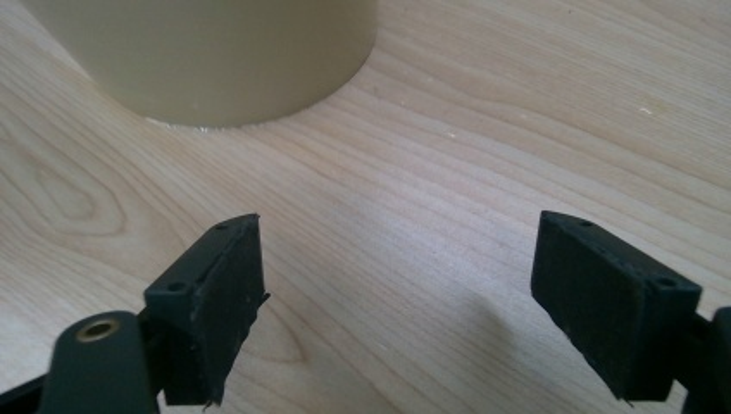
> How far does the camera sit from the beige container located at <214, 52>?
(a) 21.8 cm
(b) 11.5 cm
b
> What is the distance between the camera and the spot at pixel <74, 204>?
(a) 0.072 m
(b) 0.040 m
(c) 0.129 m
c
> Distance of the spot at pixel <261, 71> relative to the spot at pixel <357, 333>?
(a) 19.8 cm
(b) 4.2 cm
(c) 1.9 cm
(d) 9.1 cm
d
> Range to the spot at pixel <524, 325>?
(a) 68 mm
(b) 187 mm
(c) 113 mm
c
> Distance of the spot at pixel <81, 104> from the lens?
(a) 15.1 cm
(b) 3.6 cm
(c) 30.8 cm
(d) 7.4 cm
a
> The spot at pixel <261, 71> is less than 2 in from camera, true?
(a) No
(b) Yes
a
